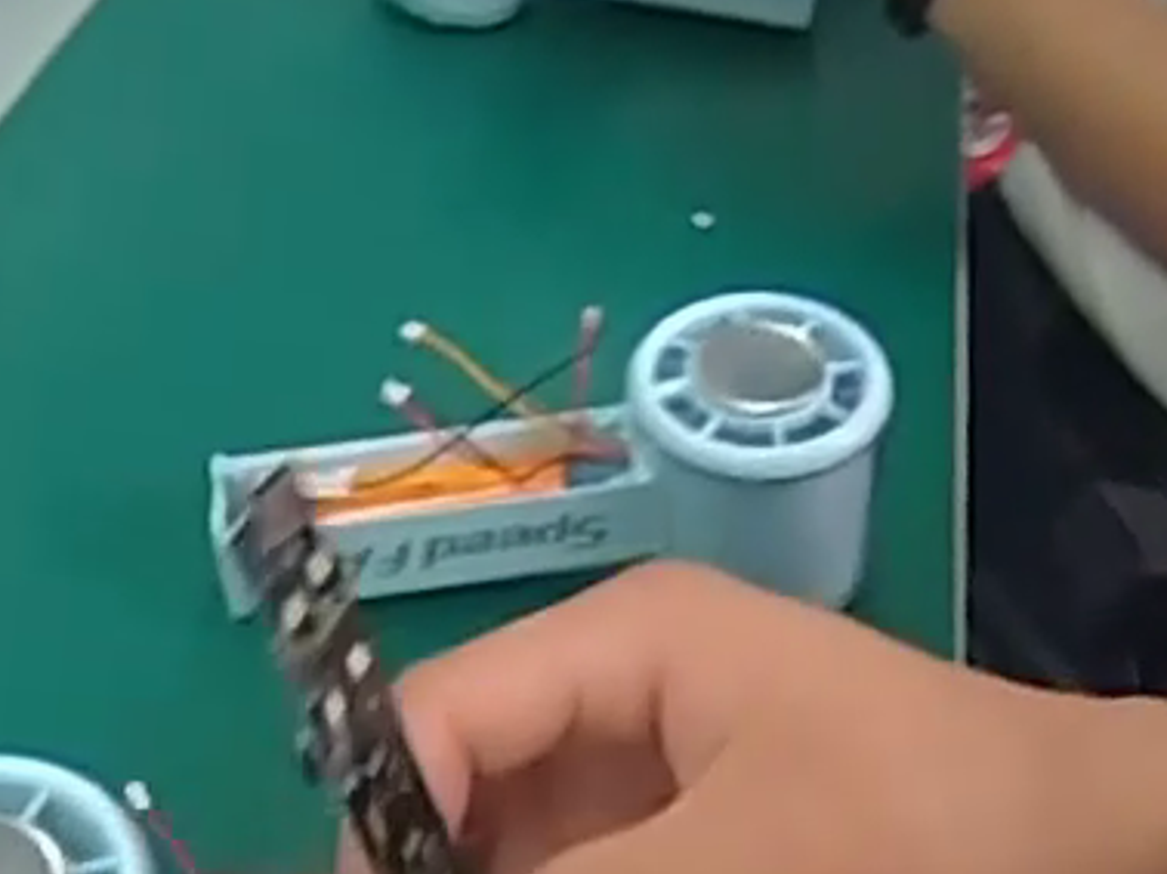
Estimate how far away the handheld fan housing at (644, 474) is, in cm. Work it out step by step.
Edges: (209, 462), (877, 449)
Real size ≈ 15.1 cm
Size in the image = √((877 - 209)² + (462 - 449)²) = 668 px
Focal length ≈ 1870 px
Depth = focal length × real size / size in the image = 1870 × 15.1 / 668 = 42.3 cm
